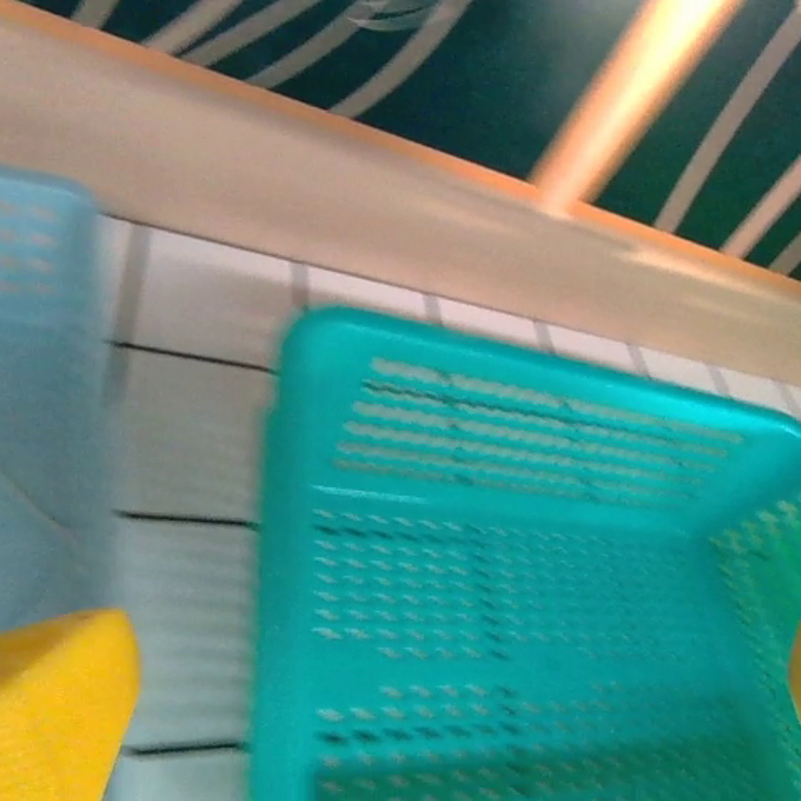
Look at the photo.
The off-center distance of the light blue basket at x=15, y=504 from the gripper centerline is 18.9 centimeters to the left.
In the left-right direction, the teal basket at x=546, y=568 is displaced from the claw by 5.3 centimeters to the right.
The gripper's remaining advance to be level with the teal basket at x=546, y=568 is 24.1 centimeters.
